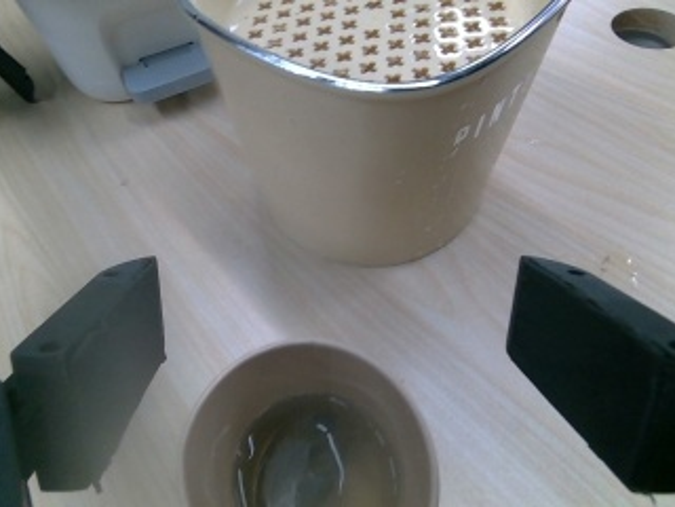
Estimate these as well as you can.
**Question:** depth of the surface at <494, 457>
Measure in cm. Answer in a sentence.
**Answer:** The surface at <494, 457> lies at roughly 20.5 centimeters from the camera.

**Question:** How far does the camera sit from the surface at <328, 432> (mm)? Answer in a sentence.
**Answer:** From the lens, the surface at <328, 432> is about 176 millimeters away.

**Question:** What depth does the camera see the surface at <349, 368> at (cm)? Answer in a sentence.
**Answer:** The camera is separated from the surface at <349, 368> by 15.8 centimeters.

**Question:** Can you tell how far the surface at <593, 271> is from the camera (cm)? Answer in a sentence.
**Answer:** In camera coordinates, the surface at <593, 271> has a depth of 25.2 centimeters.

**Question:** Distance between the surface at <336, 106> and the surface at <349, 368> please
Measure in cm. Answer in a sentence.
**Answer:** The direct distance between the surface at <336, 106> and the surface at <349, 368> works out to 8.8 centimeters.

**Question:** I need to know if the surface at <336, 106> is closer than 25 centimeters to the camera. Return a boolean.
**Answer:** True

